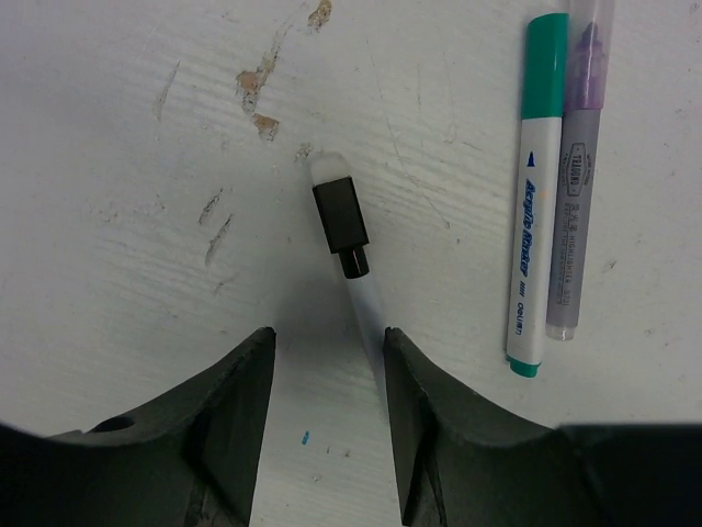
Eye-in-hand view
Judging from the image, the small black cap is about 0.9 inches long.
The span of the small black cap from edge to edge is 0.5 inches.
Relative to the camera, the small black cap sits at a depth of 5.3 inches.
